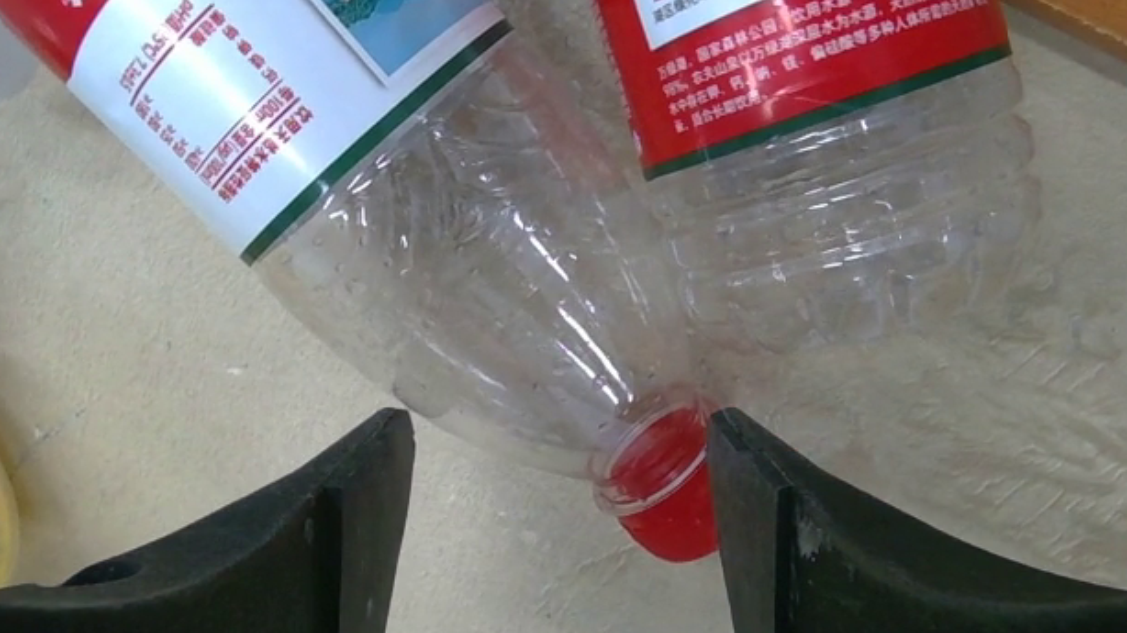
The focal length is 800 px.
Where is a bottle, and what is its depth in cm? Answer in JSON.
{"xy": [263, 26], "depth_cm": 10.9}
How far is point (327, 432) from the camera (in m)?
0.191
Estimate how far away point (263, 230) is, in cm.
11.8
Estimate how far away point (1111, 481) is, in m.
0.185
